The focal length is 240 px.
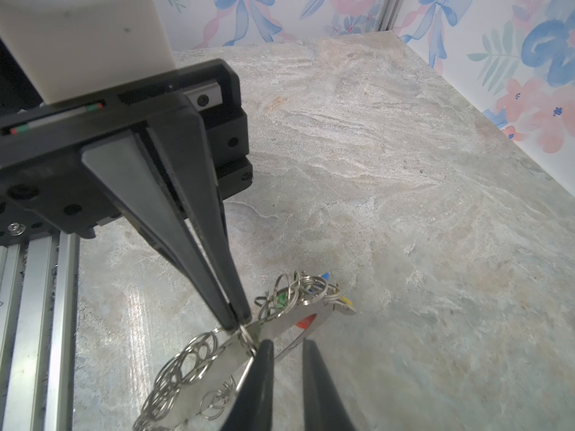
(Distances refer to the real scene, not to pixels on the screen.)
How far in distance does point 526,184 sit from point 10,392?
2.250ft

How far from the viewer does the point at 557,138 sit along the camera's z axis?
417mm

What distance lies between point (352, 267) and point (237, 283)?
0.229 meters

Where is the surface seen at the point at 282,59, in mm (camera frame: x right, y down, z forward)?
(-11, -315, 521)

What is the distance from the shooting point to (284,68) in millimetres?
503

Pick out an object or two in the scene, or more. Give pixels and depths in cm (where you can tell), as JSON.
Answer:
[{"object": "grey keyring", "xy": [222, 367]}, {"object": "marbled beige-grey tabletop", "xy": [409, 187], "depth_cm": 36.9}]

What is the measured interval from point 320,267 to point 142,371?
20.0cm

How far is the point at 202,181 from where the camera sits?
0.315ft

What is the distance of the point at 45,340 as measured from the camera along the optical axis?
23.3 centimetres

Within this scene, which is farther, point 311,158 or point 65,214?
point 311,158

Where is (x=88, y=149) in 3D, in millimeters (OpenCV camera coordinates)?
(-73, -23, 89)

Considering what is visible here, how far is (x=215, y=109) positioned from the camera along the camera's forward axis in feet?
0.435

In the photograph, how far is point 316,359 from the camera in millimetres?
81

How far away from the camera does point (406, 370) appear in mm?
245

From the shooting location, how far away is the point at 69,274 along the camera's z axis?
0.264m

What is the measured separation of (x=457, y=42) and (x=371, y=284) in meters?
0.562

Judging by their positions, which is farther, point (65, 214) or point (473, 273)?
point (473, 273)

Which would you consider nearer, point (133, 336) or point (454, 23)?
point (133, 336)
